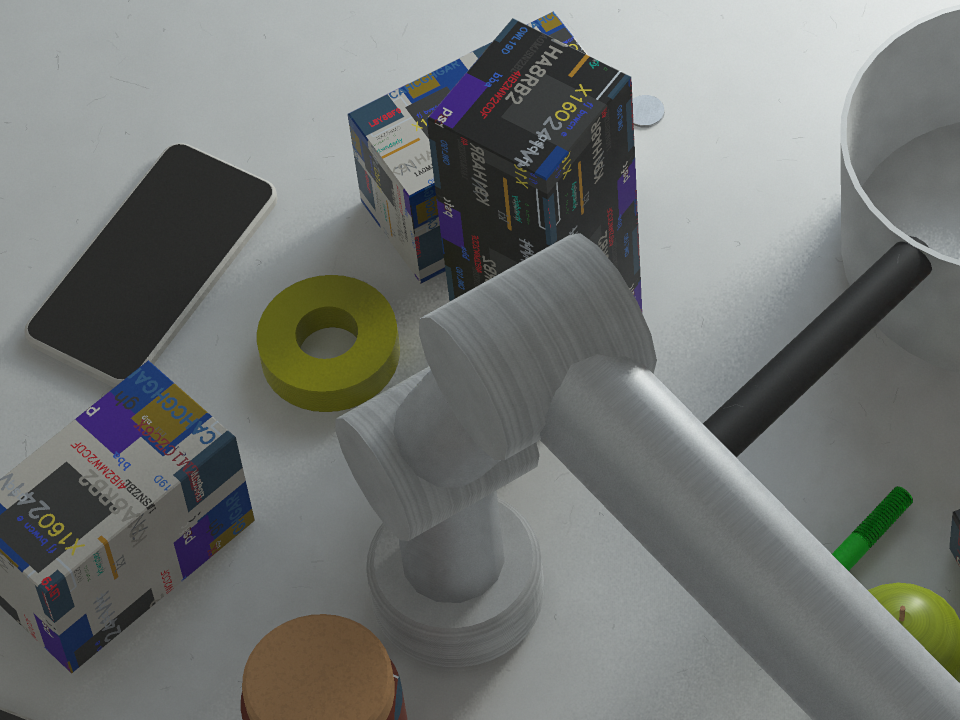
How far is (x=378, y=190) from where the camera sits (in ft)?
5.851

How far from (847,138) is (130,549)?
410 millimetres

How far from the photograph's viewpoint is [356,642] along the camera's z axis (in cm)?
154.7

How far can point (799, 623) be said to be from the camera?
4.278ft

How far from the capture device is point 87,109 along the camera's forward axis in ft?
6.153

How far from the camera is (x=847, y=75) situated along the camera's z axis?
1855mm

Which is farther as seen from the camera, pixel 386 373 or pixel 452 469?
pixel 386 373

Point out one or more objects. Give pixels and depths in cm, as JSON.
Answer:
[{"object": "box", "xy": [534, 159], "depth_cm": 158.8}]

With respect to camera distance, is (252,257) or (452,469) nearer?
(452,469)

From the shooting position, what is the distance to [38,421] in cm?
176.5

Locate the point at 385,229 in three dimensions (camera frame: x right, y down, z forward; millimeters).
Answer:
(-49, -68, 1809)

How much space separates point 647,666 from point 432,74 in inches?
12.96

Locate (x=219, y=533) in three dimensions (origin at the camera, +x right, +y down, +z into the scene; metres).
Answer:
(-0.127, 0.085, 1.705)

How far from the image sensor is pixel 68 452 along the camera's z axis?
1.660 m

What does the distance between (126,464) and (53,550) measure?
0.184ft

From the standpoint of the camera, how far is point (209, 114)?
6.129 feet

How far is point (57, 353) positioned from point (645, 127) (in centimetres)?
33.2
